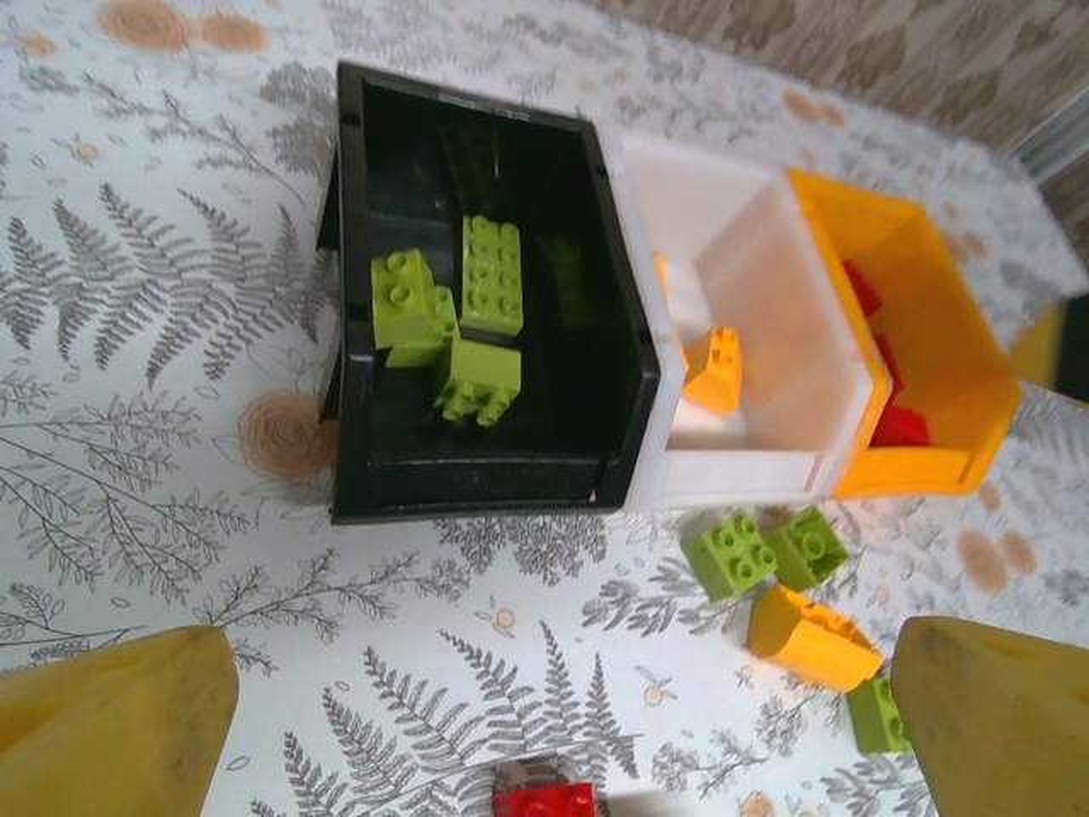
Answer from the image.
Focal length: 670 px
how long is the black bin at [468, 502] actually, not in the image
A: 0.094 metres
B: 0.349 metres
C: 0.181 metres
C
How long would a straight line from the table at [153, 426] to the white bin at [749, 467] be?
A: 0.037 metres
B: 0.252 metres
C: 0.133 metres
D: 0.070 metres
B
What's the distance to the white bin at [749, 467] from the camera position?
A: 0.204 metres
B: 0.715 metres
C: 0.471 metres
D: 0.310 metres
D
